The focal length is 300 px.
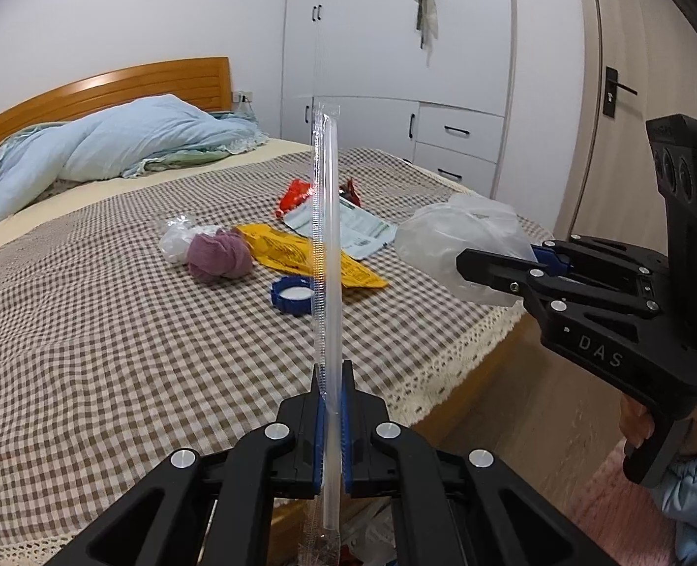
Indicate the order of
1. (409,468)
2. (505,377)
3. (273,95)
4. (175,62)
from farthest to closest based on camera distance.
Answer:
(273,95), (175,62), (505,377), (409,468)

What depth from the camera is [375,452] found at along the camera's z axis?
7.2 centimetres

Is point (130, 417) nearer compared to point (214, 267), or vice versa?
point (130, 417)

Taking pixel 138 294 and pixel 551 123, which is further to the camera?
pixel 551 123

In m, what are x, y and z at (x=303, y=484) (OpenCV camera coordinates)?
(-0.010, 0.049, 0.062)

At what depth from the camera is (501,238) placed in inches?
5.79

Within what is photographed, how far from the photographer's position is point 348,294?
33.2cm

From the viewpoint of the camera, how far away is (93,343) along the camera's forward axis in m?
0.22

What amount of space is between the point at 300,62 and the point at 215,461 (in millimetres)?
2288

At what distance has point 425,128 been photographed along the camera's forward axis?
1.25 m

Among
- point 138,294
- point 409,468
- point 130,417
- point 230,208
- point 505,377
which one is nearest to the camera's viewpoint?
point 409,468

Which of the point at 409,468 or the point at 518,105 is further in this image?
the point at 518,105

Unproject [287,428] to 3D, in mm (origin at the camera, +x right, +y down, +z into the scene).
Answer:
(-16, 40, 76)

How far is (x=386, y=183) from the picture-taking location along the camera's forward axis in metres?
0.74

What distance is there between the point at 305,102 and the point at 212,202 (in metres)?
1.62

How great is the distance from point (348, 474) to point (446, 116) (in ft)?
4.62

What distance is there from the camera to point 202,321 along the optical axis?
27.0 cm

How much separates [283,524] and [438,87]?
147.0 centimetres

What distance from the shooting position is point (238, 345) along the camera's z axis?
249 millimetres

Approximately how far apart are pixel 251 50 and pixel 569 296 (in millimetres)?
2407

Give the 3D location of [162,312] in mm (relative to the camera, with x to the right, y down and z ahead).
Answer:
(-193, 30, 272)

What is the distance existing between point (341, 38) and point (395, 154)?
837 millimetres

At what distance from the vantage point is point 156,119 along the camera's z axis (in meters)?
0.87
